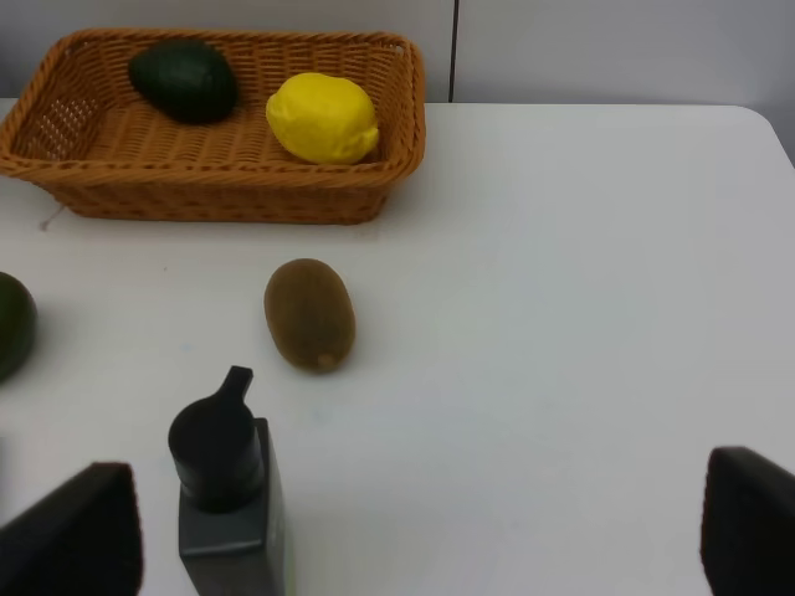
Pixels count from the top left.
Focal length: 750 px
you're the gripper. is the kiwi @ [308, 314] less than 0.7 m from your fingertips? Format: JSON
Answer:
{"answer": true}
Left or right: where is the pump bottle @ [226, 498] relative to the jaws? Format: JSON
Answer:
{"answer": "left"}
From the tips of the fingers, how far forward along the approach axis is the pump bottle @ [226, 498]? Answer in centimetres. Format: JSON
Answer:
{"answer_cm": 12.8}
